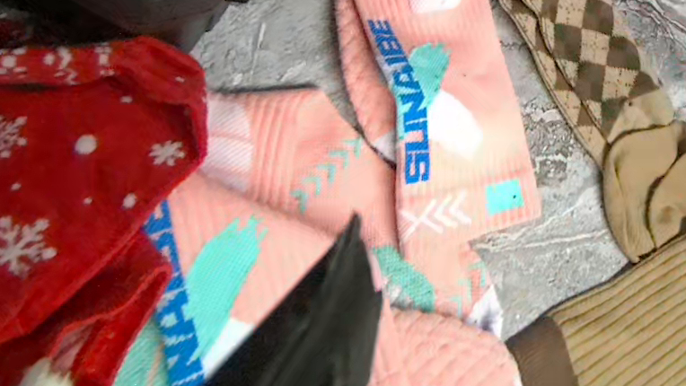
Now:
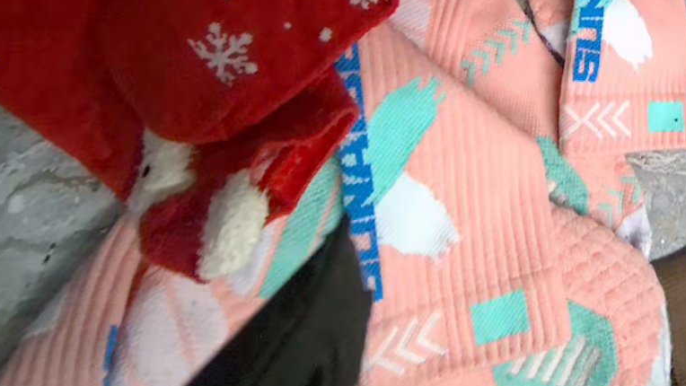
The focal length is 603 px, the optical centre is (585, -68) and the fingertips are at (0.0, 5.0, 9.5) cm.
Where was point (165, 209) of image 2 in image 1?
out of view
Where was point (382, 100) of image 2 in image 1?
[200, 251]
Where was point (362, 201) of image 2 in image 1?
[187, 359]
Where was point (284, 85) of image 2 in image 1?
[87, 262]
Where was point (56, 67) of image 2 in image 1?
out of view
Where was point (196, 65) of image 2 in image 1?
out of view
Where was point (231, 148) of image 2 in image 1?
[30, 341]
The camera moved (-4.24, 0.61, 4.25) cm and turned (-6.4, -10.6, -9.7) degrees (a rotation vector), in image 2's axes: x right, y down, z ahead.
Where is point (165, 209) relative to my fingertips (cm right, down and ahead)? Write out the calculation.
Match in image 1: out of view, so can't triangulate
Depth: about 18.7 cm
Right of the camera: about -13.0 cm
Down from the camera: about 8.1 cm
Offset = (right, down, depth) - fingertips = (-13.0, 8.1, 18.7) - (0.0, 5.0, 9.5) = (-13.0, 3.1, 9.2) cm
Between the fingers? no
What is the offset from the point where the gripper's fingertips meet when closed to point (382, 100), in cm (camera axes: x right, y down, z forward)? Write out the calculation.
Match in image 1: (200, 251)
Lens distortion: small
With the camera's turn undone = (200, 251) rotated by (6.4, 10.6, 9.7) degrees = (319, 94)
Disparity in x = 319 - 382 = -63 px
Pixels from centre = 319 - 585 = -266 px
Depth = (focal length * move right - pixels from centre * move ahead) / disparity = (603 * (-4.24) - (-266) * 4.25) / (-63) = (-2556.72 - (-1130.5)) / (-63) = -1426.22 / (-63) = 22.6 cm
Right of the camera: about -7.6 cm
Down from the camera: about 5.9 cm
Offset = (right, down, depth) - fingertips = (-7.6, 5.9, 22.6) - (0.0, 5.0, 9.5) = (-7.6, 0.9, 13.1) cm
Between the fingers? no
